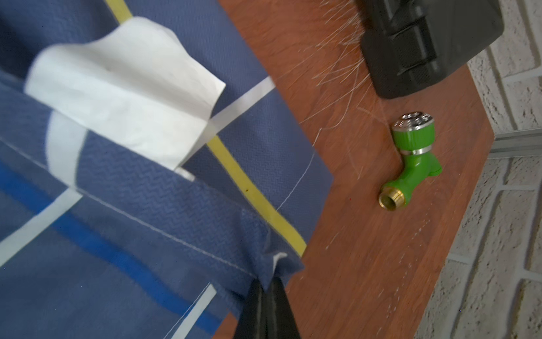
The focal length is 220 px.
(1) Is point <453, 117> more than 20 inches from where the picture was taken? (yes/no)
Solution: no
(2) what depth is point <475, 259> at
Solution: Depth: 0.346 meters.
